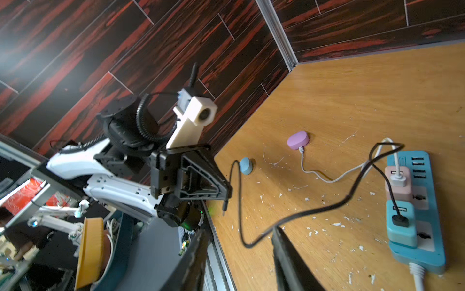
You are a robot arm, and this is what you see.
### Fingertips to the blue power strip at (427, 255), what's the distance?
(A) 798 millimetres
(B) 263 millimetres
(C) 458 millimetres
B

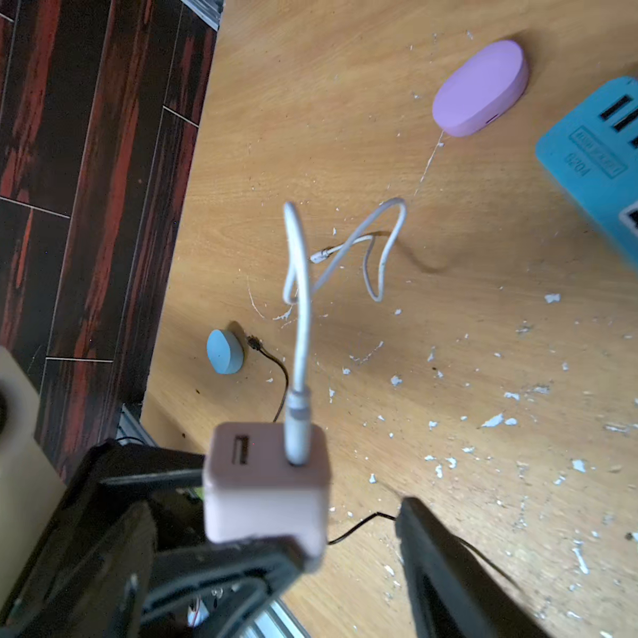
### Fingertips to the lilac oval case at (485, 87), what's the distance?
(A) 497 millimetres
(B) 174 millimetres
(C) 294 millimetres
C

